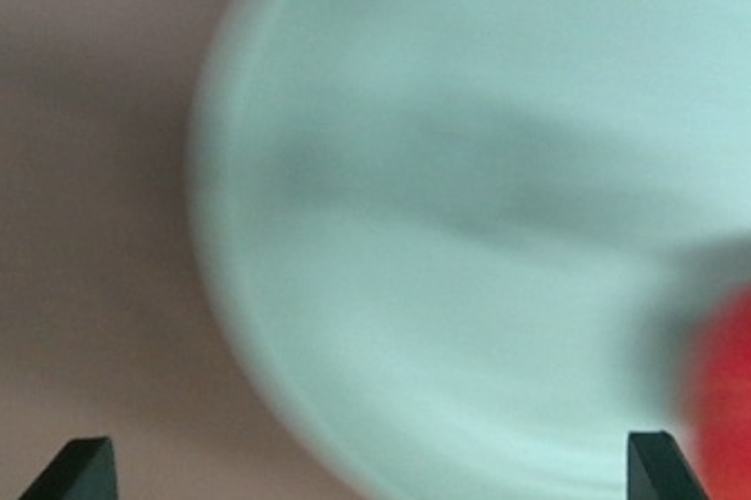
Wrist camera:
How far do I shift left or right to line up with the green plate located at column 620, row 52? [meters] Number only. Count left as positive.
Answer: -0.061
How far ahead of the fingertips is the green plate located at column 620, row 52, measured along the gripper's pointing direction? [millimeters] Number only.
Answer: 72
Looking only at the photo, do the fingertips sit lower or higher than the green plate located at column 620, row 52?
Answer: lower
